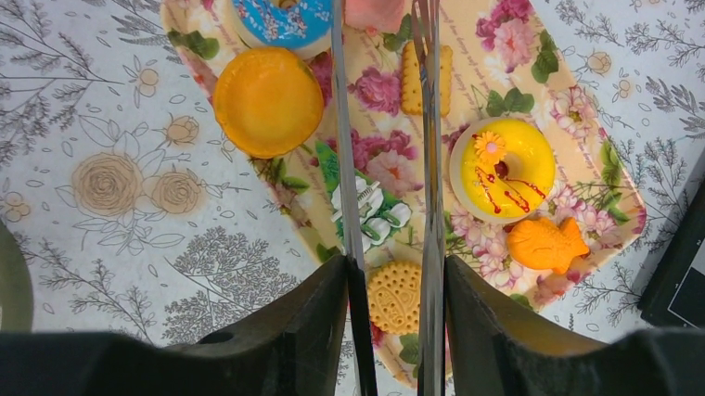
Input: Forward distance along the tool axis, fingertips to the yellow donut (centimeters)?
Output: I'd say 9.8cm.
Input: Forward distance along the tool axis, fingertips to the fish biscuit (centimeters)?
Output: I'd say 7.3cm.
Input: Forward distance along the tool axis, fingertips to the flowery tray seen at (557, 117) (centimeters)?
Output: I'd say 15.5cm.
Input: Forward distance along the tool axis, fingertips to the toy pastries (centimeters)?
Output: I'd say 16.0cm.
Input: Forward distance along the tool axis, fingertips to the orange macaron (centimeters)?
Output: I'd say 11.8cm.
Input: can u tell if the orange macaron is left or right of gripper
Output: Left for the orange macaron.
Input: In which direction and by how much should the end effector translate sideways to align with the fish biscuit (centimeters)?
Output: Something like 10.1cm to the right.
